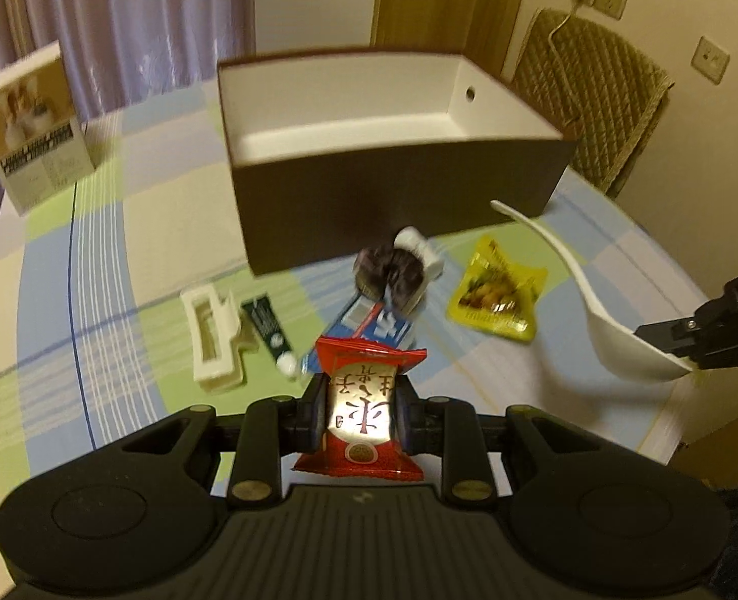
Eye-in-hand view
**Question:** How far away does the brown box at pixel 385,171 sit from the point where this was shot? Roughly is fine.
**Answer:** It's 28 centimeters away.

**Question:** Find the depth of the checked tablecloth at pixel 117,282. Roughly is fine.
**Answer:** Roughly 30 centimeters.

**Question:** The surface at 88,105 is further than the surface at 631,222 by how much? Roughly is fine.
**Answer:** 54 centimeters behind.

